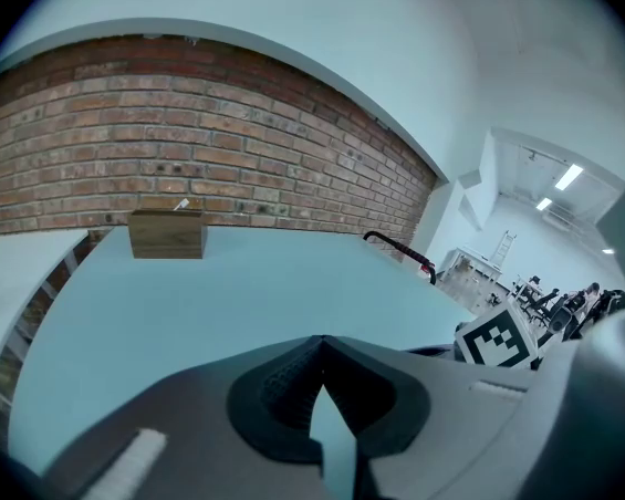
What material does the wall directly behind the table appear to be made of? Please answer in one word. Brick
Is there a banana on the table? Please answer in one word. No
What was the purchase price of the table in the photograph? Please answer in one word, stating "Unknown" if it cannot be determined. Unknown
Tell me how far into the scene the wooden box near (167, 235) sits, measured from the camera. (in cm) 32.9 cm
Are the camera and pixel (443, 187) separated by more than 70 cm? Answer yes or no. yes
